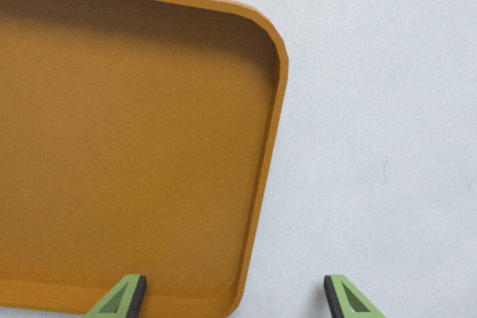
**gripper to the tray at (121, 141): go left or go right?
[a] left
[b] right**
a

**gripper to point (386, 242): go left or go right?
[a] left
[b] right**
b

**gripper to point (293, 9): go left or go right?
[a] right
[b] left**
a

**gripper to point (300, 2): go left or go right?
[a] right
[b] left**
a

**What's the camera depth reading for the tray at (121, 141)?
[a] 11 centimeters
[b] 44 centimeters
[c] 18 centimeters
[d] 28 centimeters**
a

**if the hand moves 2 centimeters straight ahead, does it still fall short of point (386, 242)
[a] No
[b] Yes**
a

